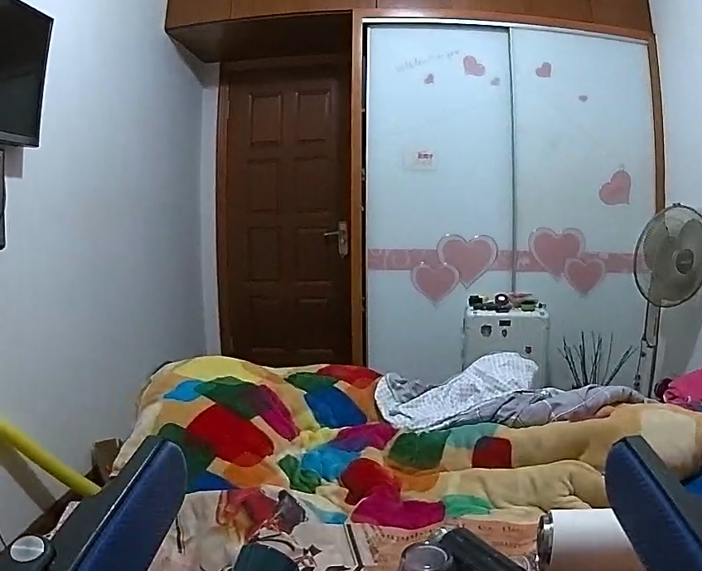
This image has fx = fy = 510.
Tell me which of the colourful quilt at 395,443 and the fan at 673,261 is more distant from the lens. the fan
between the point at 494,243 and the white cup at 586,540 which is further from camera the point at 494,243
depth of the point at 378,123 2.36 m
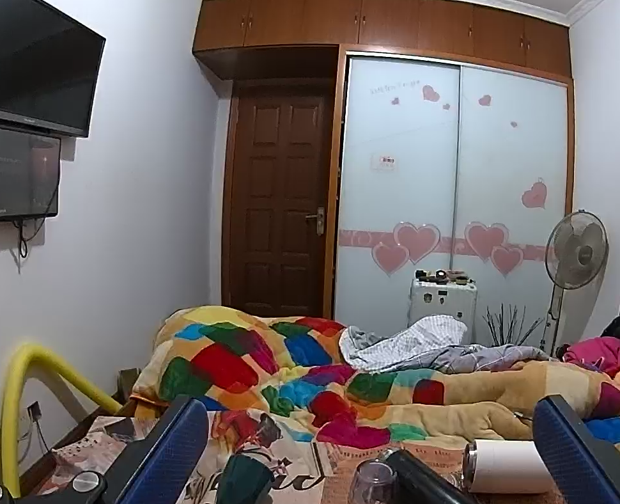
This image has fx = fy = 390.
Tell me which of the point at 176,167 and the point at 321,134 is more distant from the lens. the point at 321,134
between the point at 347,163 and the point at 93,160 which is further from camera the point at 347,163
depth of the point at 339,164 2.35 m
